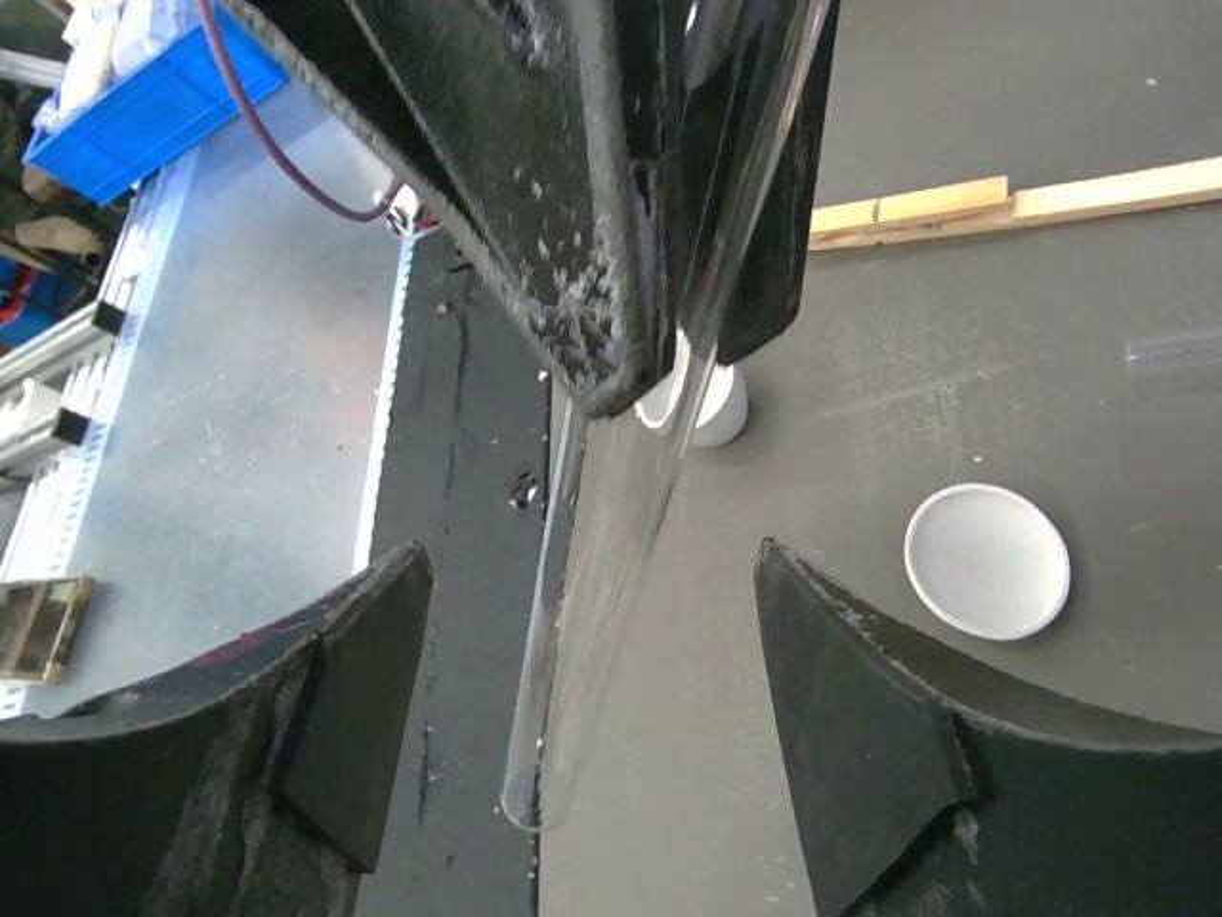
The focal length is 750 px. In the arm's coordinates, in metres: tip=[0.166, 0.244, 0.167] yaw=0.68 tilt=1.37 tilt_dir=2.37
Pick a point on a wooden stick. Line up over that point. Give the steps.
Wooden stick: at (1190, 182)
Going straight down, the gripper lands at: (804, 690)
Gap right in the picture ≈ 0.162 m
Gap up in the picture ≈ 0.158 m
Picture right, in the arm's axes = (cos(yaw), sin(yaw)) = (cos(0.68), sin(0.68)) = (0.778, 0.629)
Picture up, in the arm's axes = (-sin(yaw), cos(yaw)) = (-0.629, 0.778)
Move = gap right × picture right + gap up × picture up = 0.162 × (0.778, 0.629) + 0.158 × (-0.629, 0.778) = (0.027, 0.225) m
Target = tip + move = (0.166, 0.244) + (0.027, 0.225) = (0.193, 0.469) m
Distance to move = √(0.027² + 0.225²) = 0.227 m
Lined up before the move (within 0.02 m)? 0.227 ≥ 0.02, so no
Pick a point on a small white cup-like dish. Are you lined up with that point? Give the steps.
Small white cup-like dish: at (986, 558)
Going straight down, the gripper lands at: (804, 690)
Gap right in the picture ≈ 0.070 m
Gap up in the picture ≈ 0.035 m
Picture right, in the arm's axes = (cos(yaw), sin(yaw)) = (cos(0.68), sin(0.68)) = (0.778, 0.629)
Picture up, in the arm's axes = (-sin(yaw), cos(yaw)) = (-0.629, 0.778)
Move = gap right × picture right + gap up × picture up = 0.070 × (0.778, 0.629) + 0.035 × (-0.629, 0.778) = (0.032, 0.071) m
Target = tip + move = (0.166, 0.244) + (0.032, 0.071) = (0.198, 0.315) m
Distance to move = √(0.032² + 0.071²) = 0.078 m
Lined up (within 0.02 m)? 0.078 ≥ 0.02, so no
